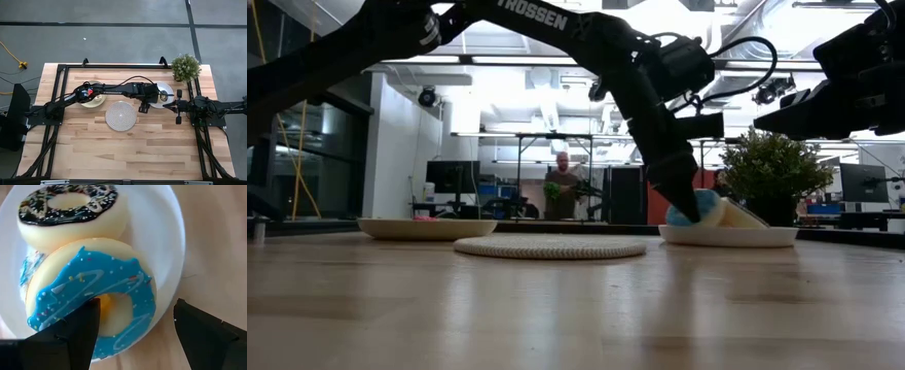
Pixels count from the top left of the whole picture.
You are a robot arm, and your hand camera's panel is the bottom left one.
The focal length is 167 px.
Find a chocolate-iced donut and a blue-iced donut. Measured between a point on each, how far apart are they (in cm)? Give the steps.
Chocolate-iced donut: at (70, 210), depth ~ 10.0 cm
Blue-iced donut: at (95, 290), depth ~ 8.9 cm
Difference in the image plane ~ 5.0 cm
Depth difference = 10.0 - 8.9 = 1.1 cm
Total distance = sqrt(difference in the image plane**2 + depth difference**2) = sqrt(5.0**2 + 1.1**2) = 5.1 cm
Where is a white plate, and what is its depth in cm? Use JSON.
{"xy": [175, 241], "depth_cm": 13.6}
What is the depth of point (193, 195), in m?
0.14
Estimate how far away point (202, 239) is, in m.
0.13
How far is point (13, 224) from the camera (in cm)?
17.5
